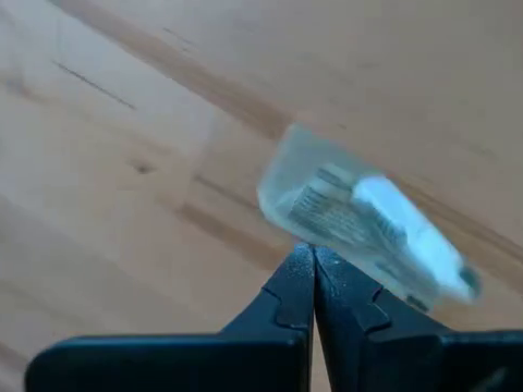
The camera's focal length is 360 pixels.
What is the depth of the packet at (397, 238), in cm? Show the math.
Physical size ≈ 7.5 cm
Edges: (271, 163), (479, 287)
Apparent size = √((479 - 271)² + (287 - 163)²) = 242 px
Distance = focal length × physical size / apparent size = 360 × 7.5 / 242 = 11.2 cm
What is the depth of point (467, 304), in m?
0.113
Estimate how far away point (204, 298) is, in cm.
15.3
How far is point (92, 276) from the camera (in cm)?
17.1
